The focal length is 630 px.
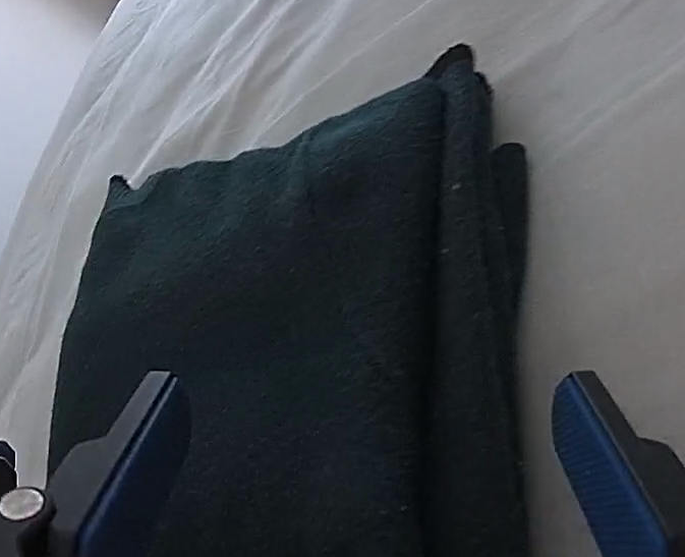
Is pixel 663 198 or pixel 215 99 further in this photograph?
pixel 215 99

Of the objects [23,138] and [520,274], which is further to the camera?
[23,138]

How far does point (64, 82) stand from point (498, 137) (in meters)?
2.036

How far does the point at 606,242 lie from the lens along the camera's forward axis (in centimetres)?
17.2

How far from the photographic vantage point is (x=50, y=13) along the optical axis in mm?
1927

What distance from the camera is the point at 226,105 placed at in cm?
43.8

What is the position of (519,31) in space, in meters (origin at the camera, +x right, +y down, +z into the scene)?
(0.074, -0.103, 0.241)

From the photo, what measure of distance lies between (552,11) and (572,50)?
3.0cm

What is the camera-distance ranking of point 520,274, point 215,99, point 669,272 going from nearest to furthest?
point 669,272, point 520,274, point 215,99

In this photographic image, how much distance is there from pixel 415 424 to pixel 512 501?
34 mm

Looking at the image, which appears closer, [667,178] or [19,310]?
[667,178]

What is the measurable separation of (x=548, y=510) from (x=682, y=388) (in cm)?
4.6

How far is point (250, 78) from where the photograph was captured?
0.427 meters

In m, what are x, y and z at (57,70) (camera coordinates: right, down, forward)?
(-0.977, -0.680, 1.881)

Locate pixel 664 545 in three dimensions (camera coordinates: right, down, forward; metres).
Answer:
(0.042, 0.037, 0.070)

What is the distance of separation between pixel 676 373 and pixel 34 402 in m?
0.480

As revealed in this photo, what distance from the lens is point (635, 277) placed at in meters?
0.160

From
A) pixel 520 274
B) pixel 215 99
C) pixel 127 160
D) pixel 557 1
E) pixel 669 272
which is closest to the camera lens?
pixel 669 272

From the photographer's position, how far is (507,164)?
0.200 metres

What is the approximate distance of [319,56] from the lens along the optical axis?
0.367 m

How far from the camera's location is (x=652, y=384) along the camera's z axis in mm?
144

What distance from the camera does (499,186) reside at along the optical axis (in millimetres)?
198

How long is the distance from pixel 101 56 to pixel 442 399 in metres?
1.027
